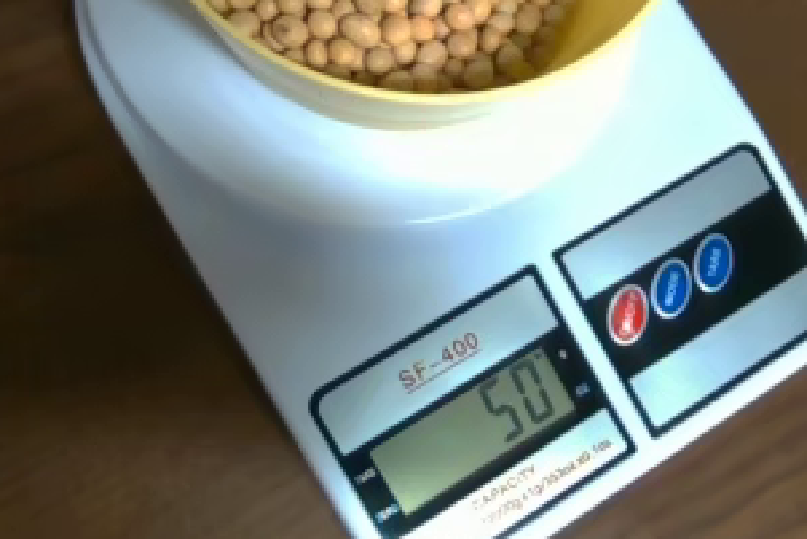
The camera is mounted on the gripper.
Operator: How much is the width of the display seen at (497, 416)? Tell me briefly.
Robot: I'd put it at 18 mm.
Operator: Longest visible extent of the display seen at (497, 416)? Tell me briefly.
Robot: Around 50 mm long.
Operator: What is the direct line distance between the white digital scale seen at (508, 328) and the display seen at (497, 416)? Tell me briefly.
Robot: ~23 mm
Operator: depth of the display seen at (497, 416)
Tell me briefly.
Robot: Maybe 219 mm.
